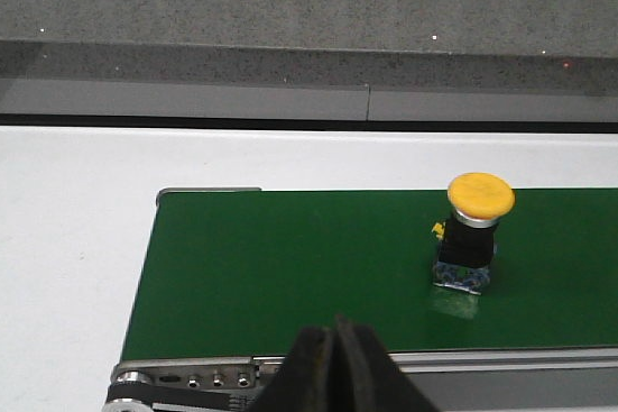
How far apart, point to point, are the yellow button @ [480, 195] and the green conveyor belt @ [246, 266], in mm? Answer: 160 mm
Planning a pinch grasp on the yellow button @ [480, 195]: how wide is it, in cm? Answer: 3.9 cm
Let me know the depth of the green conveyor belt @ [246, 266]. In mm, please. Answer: 376 mm
